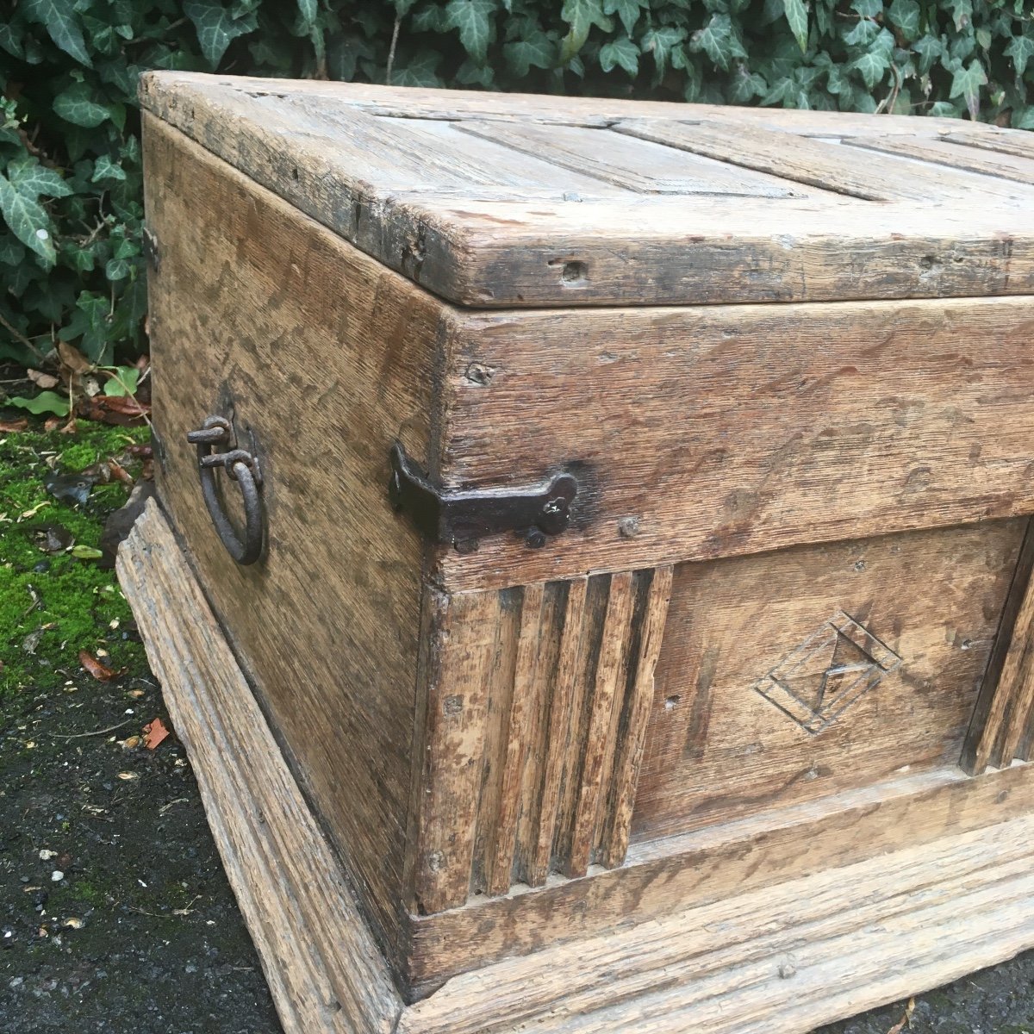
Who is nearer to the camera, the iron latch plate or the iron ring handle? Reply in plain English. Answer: That's the iron latch plate.
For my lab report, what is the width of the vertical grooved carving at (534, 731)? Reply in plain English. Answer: That'd be about 145 mm.
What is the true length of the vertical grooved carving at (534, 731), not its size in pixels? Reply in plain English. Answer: It measures roughly 233 mm.
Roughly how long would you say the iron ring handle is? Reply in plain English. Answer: It measures roughly 119 mm.
